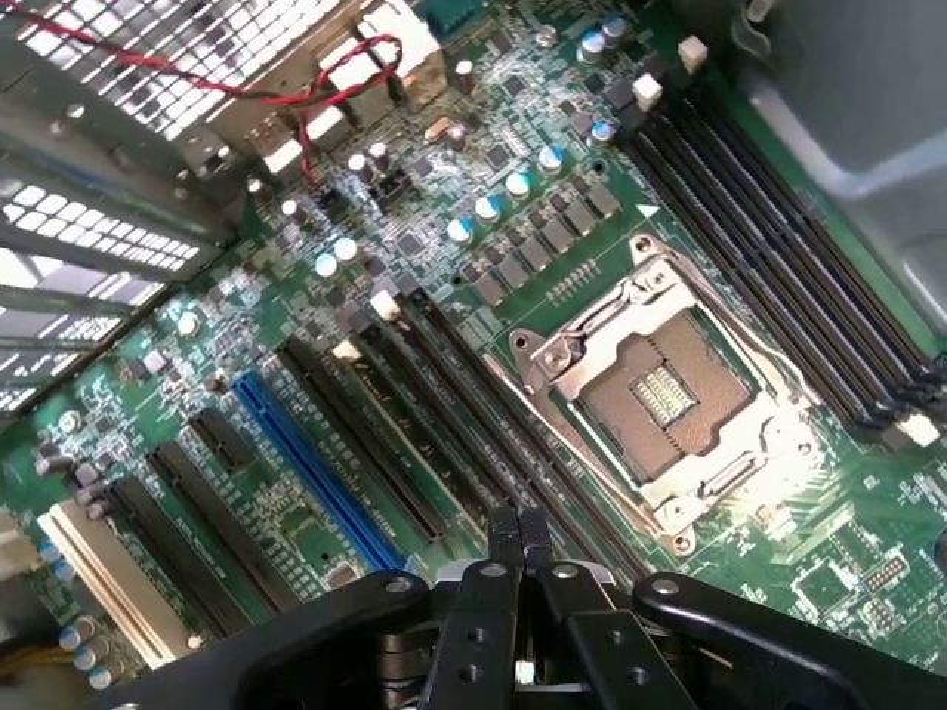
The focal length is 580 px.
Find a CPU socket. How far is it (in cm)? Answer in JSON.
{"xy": [665, 394], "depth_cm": 21.0}
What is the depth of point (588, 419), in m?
0.207
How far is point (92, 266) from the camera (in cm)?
16.9
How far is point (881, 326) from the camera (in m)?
0.204
